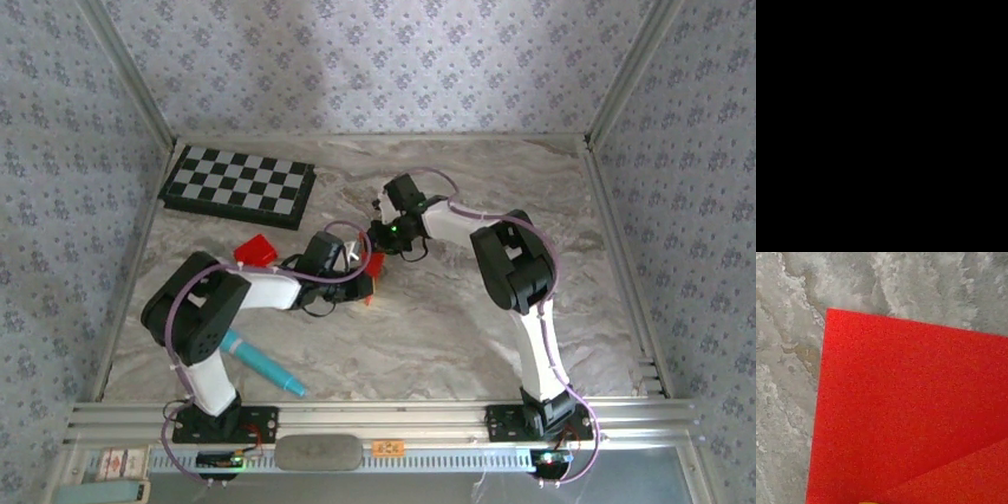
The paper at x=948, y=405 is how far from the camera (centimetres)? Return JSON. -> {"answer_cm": 7.4}
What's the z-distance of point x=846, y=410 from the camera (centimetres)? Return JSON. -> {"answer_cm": 8.7}
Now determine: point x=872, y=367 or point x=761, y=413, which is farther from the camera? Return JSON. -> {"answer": "point x=761, y=413"}
